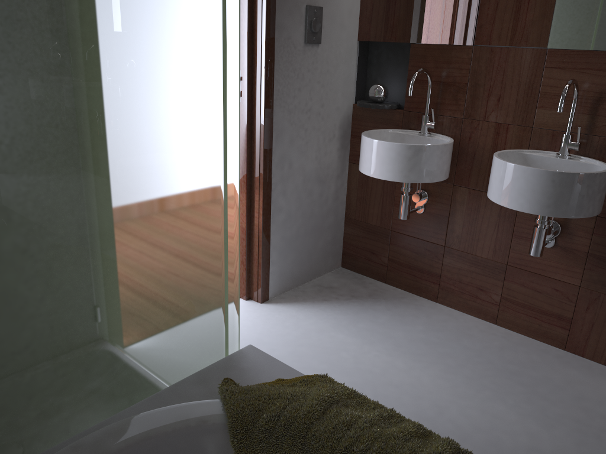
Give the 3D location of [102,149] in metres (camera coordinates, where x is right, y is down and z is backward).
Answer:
(-0.39, -0.15, -1.01)

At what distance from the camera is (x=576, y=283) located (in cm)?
225

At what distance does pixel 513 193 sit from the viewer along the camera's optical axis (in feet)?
6.33

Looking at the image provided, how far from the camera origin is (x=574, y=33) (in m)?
2.04

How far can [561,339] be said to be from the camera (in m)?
2.35

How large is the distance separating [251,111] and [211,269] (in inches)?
49.0

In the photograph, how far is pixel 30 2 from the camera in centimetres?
85

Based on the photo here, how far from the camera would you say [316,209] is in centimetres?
280

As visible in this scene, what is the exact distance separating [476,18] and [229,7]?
4.97 feet

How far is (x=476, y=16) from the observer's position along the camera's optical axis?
2.27m

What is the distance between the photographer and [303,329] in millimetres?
2427

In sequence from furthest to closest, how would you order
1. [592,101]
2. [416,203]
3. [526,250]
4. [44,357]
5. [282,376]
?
[416,203]
[526,250]
[592,101]
[282,376]
[44,357]

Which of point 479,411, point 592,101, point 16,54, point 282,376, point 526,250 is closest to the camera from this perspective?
point 16,54

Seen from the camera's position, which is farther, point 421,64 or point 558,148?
point 421,64

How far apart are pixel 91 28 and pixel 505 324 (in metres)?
2.23

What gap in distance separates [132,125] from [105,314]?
0.40 meters

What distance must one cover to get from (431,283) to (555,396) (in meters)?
0.85

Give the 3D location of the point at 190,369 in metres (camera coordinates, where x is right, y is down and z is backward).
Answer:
(-0.29, 0.36, -1.33)

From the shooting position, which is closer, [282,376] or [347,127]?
[282,376]

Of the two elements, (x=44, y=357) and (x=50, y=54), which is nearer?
(x=50, y=54)

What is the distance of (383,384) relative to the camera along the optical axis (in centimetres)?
206

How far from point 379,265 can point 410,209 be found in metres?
0.49

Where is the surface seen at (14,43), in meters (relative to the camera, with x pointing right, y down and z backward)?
(-0.47, -0.30, -0.85)
